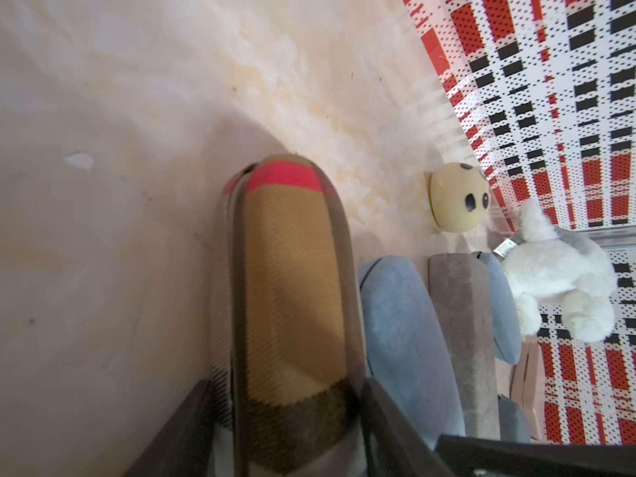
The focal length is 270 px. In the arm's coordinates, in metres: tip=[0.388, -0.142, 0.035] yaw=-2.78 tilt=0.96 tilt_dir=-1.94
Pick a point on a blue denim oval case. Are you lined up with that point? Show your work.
Blue denim oval case: pixel (405, 336)
Spot straight below the gripper: (285, 394)
Offset right in the image: about 0.081 m
Offset up in the image: about 0.012 m
Image right, in the arm's axes = (cos(yaw), sin(yaw)) = (cos(-2.78), sin(-2.78)) = (-0.935, -0.354)
Image up, in the arm's axes = (-sin(yaw), cos(yaw)) = (0.354, -0.935)
Move = offset right * image right + offset up * image up = 0.081 * (-0.935, -0.354) + 0.012 * (0.354, -0.935) = (-0.071, -0.040) m
New position = tip + move = (0.388, -0.142) + (-0.071, -0.040) = (0.317, -0.182) m
Length of the move = sqrt((-0.071)^2 + (-0.040)^2) = 0.081 m
Lined up (within 0.02 m)? 0.081 >= 0.02, so no
